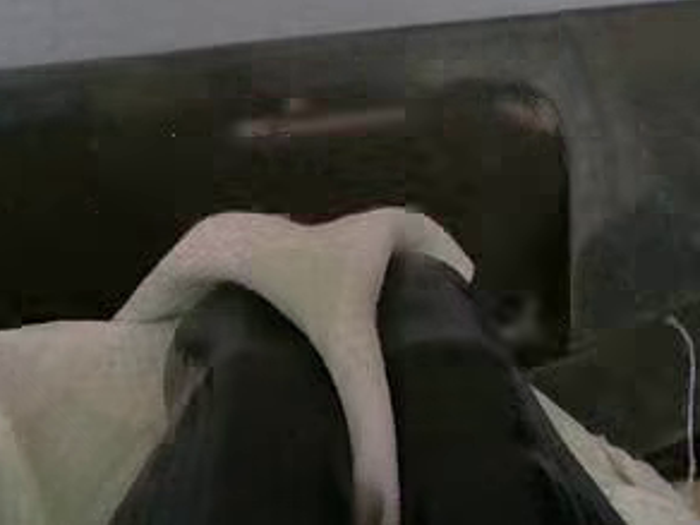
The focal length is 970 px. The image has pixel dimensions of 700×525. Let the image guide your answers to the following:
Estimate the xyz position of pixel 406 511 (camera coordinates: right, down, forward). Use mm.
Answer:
(3, 16, 62)

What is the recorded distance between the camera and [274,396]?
6.6 centimetres

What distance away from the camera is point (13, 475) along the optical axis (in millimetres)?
90

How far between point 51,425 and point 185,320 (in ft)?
0.066

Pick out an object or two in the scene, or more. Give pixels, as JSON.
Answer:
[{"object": "raised dark lid", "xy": [82, 192]}]

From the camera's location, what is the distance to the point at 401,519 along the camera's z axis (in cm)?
6.3

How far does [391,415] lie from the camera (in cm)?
6.8

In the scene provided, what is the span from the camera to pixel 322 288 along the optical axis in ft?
0.257

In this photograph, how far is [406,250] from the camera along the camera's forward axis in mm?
91

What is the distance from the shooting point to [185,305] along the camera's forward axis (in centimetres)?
8.9

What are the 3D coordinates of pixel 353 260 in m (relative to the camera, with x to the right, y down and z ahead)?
(0.000, 0.000, 0.083)

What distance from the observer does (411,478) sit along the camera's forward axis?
0.063 m
